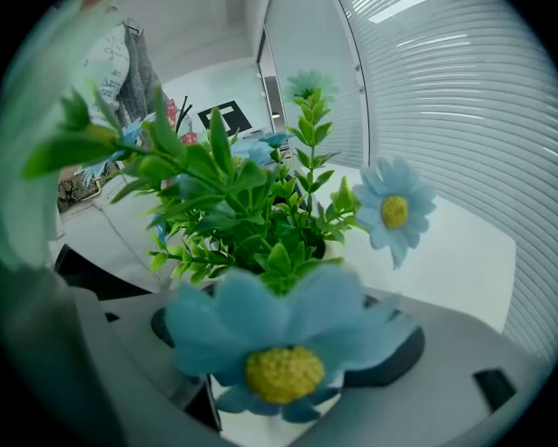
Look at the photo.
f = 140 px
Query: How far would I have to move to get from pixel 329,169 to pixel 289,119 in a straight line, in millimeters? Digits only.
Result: 991
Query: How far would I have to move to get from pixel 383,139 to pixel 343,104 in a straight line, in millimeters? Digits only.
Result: 281
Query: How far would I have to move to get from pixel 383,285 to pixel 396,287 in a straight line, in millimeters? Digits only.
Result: 16
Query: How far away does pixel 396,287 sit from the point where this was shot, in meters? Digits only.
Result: 0.113
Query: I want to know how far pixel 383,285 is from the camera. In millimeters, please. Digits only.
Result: 121
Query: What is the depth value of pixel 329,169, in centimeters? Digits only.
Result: 55.7
